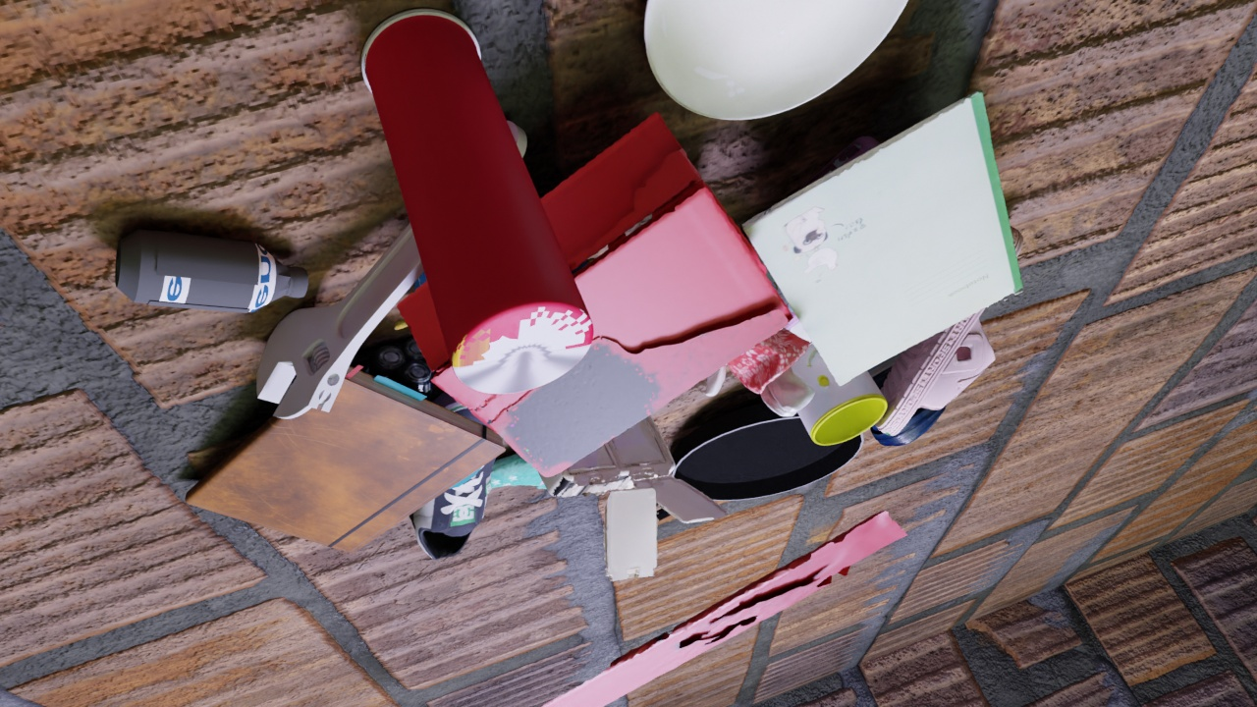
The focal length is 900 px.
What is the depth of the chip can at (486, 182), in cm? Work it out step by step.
Edges: (418, 9), (535, 388)
Actual span across the line of sight ≈ 20.6 cm
Span in pixels = √((535 - 418)² + (388 - 9)²) = 397 px
Depth = focal length × actual span / span in pixels = 900 × 20.6 / 397 = 46.7 cm
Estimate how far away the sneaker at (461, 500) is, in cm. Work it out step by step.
Edges: (464, 406), (436, 559)
Actual span across the line of sight ≈ 14.7 cm
Span in pixels = √((464 - 436)² + (559 - 406)²) = 156 px
Depth = focal length × actual span / span in pixels = 900 × 14.7 / 156 = 84.8 cm
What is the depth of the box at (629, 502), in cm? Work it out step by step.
Edges: (573, 464), (651, 576)
Actual span across the line of sight ≈ 12.7 cm
Span in pixels = √((651 - 573)² + (576 - 464)²) = 136 px
Depth = focal length × actual span / span in pixels = 900 × 12.7 / 136 = 84.0 cm
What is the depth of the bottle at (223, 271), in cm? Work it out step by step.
Edges: (115, 263), (308, 283)
Actual span across the line of sight ≈ 12.3 cm
Span in pixels = √((308 - 115)² + (283 - 263)²) = 194 px
Depth = focal length × actual span / span in pixels = 900 × 12.3 / 194 = 57.1 cm
